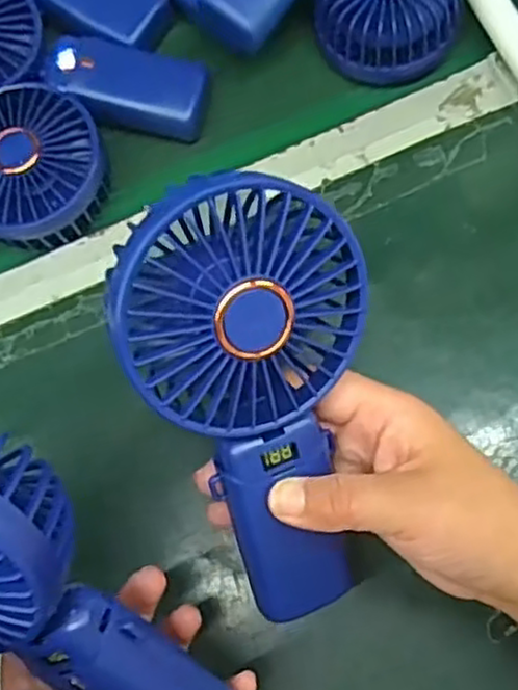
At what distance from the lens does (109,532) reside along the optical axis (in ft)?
1.346

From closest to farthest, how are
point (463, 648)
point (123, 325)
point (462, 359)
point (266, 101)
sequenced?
point (123, 325) → point (463, 648) → point (462, 359) → point (266, 101)

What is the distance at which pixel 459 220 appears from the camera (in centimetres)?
44.1

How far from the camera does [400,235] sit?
44.0 cm

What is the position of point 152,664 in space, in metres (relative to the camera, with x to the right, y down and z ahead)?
(-0.038, 0.116, 0.267)

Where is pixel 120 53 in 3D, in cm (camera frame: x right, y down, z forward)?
(-8.2, -17.1, 46.7)

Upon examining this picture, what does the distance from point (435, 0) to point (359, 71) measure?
5.6 cm

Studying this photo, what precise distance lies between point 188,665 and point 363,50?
13.90 inches

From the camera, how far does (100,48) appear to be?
468mm

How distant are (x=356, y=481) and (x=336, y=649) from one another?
14.8 centimetres

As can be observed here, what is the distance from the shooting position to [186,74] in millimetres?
461

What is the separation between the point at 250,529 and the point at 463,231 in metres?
0.235

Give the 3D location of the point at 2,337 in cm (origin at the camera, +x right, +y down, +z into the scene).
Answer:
(-14.2, -0.3, 42.8)

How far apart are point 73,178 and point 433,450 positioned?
25.6cm

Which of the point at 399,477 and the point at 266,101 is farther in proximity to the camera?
the point at 266,101

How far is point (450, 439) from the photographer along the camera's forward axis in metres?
0.284

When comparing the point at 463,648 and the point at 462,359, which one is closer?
the point at 463,648

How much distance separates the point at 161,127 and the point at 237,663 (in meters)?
0.306

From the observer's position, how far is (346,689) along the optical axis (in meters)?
0.372

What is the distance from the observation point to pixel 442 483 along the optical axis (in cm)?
27.3

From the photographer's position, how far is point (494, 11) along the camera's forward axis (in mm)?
461

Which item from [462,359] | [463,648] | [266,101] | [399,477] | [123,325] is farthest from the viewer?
[266,101]
